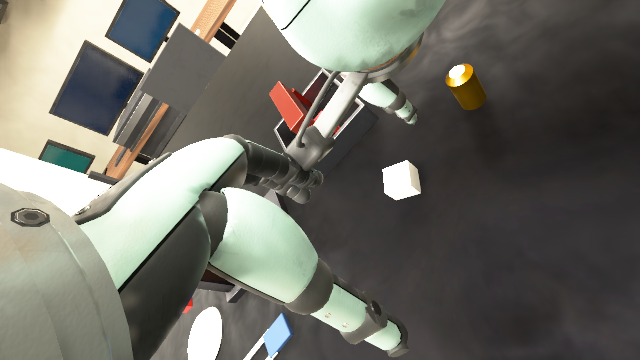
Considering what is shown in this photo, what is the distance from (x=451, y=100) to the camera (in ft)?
1.161

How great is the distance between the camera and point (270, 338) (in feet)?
1.322

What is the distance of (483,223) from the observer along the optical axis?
0.913 ft

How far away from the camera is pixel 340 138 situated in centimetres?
42.2

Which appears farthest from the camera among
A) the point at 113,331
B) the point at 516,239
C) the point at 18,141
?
the point at 18,141

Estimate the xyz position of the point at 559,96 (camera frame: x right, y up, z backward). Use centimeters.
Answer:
(23.1, 8.0, -27.4)

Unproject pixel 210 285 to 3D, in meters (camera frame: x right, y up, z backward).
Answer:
(-0.179, -0.172, -0.464)

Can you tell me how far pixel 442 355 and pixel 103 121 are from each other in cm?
352.3

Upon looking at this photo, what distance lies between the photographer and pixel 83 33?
3.719 meters

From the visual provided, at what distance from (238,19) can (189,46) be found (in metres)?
3.034

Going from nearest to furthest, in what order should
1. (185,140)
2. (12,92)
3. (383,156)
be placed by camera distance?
(383,156), (185,140), (12,92)

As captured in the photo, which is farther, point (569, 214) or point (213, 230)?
point (569, 214)

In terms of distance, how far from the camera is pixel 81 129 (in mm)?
4385

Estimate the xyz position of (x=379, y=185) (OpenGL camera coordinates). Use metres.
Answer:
(0.080, -0.007, -0.381)

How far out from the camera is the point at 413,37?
12.3 cm

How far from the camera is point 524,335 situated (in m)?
0.228

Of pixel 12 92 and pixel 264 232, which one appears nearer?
pixel 264 232

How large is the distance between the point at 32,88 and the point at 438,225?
5.544 metres

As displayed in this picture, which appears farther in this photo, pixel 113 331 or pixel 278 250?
pixel 278 250

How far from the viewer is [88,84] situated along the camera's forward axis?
2613 millimetres

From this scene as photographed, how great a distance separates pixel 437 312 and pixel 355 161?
0.227 metres

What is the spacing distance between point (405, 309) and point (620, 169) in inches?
8.65

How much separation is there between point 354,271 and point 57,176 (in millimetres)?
2262
